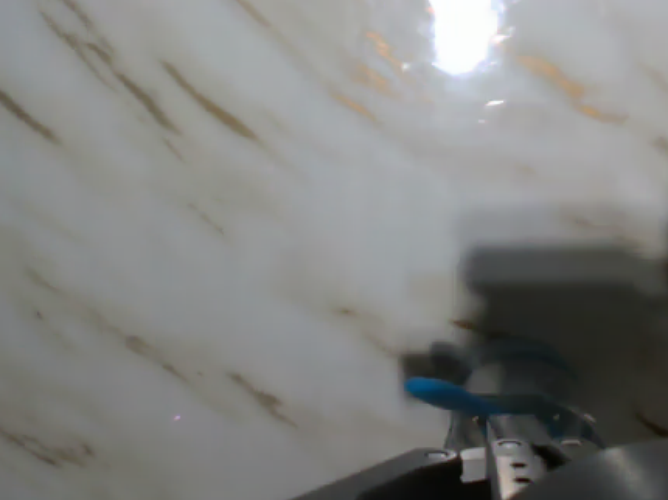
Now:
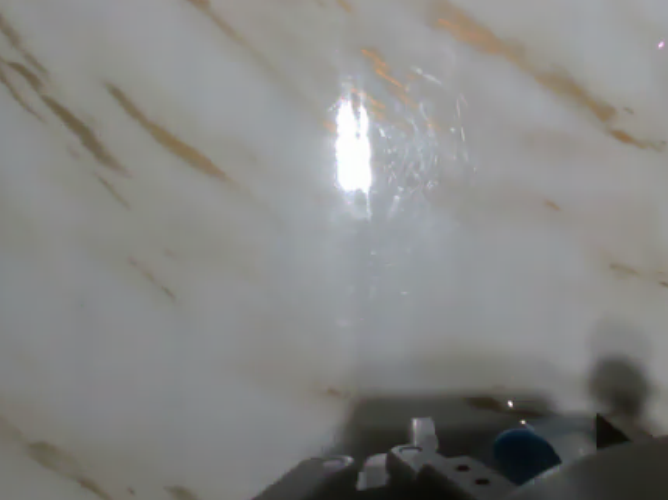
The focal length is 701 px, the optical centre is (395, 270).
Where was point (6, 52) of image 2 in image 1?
[84, 34]
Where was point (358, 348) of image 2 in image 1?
[363, 279]
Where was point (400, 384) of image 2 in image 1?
[395, 307]
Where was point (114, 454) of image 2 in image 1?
[184, 347]
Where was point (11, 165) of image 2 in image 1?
[95, 127]
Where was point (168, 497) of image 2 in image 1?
[224, 379]
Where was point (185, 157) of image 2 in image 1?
[227, 123]
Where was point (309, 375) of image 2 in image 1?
[326, 297]
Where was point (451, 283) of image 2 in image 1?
[438, 230]
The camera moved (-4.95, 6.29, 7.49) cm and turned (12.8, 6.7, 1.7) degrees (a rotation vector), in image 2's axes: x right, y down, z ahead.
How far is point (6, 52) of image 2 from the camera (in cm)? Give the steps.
In image 1: (84, 34)
Lens distortion: small
Corrected for the turn = (84, 34) rotated by (-12.8, -6.7, -1.7) degrees = (-7, 200)
Disparity in y = 200 − 52 = 148 px
Pixels from centre = 200 − 270 = -70 px
Depth = (focal length × move down − pixels from centre × move ahead) ÷ disparity = (701 × 6.29 − (-70) × 7.49) ÷ 148 = (4409.29 − (-524.3)) ÷ 148 = 4933.59 ÷ 148 = 33.3 cm
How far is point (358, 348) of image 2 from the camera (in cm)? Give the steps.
In image 1: (363, 279)
Lens distortion: small
Corrected for the turn = (363, 279) rotated by (-12.8, -6.7, -1.7) degrees = (280, 442)
Disparity in y = 442 − 348 = 94 px
Pixels from centre = 442 − 270 = 172 px
Depth = (focal length × move down − pixels from centre × move ahead) ÷ disparity = (701 × 6.29 − 172 × 7.49) ÷ 94 = (4409.29 − 1288.28) ÷ 94 = 3121.01 ÷ 94 = 33.2 cm
